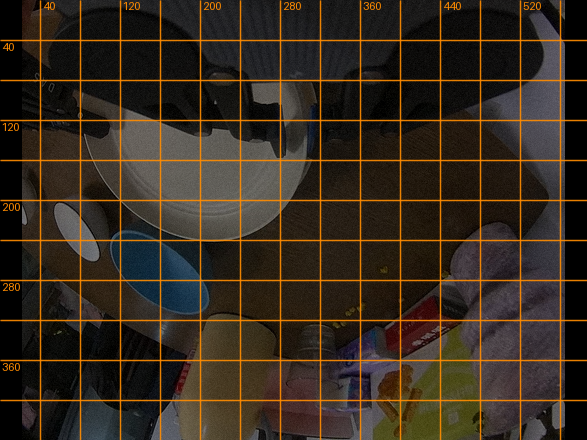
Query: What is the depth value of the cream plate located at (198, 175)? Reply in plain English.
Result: The cream plate located at (198, 175) has a depth from the camera of 19.9 centimetres.
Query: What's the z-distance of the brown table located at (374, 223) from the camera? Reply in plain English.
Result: The distance between the lens and the brown table located at (374, 223) is 27.4 centimetres.
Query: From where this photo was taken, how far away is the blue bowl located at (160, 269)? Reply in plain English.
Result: The blue bowl located at (160, 269) is at a depth of 33.3 centimetres.
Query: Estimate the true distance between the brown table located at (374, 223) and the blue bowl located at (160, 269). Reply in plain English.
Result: Between the brown table located at (374, 223) and the blue bowl located at (160, 269), the distance is 30.3 centimetres.
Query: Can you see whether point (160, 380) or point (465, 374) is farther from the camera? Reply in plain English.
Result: From the camera's viewpoint, the farther of point (160, 380) and point (465, 374) is point (160, 380).
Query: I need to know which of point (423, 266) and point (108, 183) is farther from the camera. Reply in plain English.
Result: Of the two, point (423, 266) and point (108, 183), the farther is point (423, 266).
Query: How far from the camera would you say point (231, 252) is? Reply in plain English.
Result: Relative to the camera, point (231, 252) sits at a depth of 33.0 centimetres.
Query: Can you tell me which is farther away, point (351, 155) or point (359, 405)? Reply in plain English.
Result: In terms of distance to the camera, between point (351, 155) and point (359, 405) the larger belongs to point (359, 405).
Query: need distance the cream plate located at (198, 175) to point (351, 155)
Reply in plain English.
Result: The cream plate located at (198, 175) and point (351, 155) sit about 14.1 centimetres from each other.
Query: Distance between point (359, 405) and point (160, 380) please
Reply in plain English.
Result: The direct distance between point (359, 405) and point (160, 380) works out to 107.5 centimetres.
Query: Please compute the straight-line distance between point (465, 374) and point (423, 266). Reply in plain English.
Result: The real-world distance between point (465, 374) and point (423, 266) is approximately 16.6 centimetres.
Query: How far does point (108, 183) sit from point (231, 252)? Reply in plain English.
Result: Going straight from point (231, 252) to point (108, 183) covers 18.6 centimetres.
